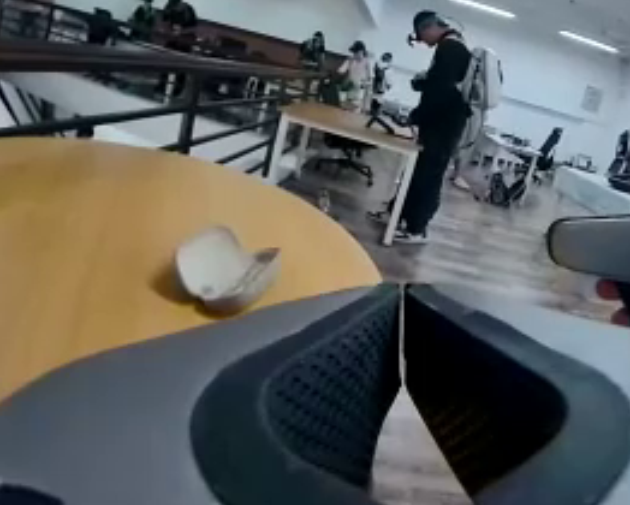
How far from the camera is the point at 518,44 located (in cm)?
442.8

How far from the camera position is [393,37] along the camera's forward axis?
486.3cm

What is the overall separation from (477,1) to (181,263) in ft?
19.53

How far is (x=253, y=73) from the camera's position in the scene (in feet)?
6.57

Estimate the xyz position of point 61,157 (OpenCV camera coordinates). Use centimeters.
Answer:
(-61.7, -17.7, 81.3)

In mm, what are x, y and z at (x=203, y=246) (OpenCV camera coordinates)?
(-180, -5, 617)

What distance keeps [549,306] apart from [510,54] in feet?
14.56

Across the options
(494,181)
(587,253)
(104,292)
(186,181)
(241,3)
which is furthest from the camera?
(241,3)

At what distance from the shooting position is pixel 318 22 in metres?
4.97

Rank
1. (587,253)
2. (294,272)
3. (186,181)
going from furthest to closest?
(186,181), (294,272), (587,253)

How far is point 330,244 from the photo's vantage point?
821 mm

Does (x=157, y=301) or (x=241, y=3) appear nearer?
(x=157, y=301)

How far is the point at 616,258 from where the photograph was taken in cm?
13.5

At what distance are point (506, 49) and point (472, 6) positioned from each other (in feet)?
2.99

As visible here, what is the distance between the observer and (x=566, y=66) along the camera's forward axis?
434.5 cm

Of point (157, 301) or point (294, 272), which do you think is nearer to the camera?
point (157, 301)

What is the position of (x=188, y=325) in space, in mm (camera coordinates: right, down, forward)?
(-168, 102, 520)

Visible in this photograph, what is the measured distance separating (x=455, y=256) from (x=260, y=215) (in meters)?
2.16

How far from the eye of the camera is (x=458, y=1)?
4.34m

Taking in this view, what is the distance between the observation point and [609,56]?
408.1 centimetres

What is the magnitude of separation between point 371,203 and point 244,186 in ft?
7.97

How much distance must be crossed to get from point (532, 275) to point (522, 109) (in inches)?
141.95

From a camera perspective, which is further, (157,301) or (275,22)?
(275,22)
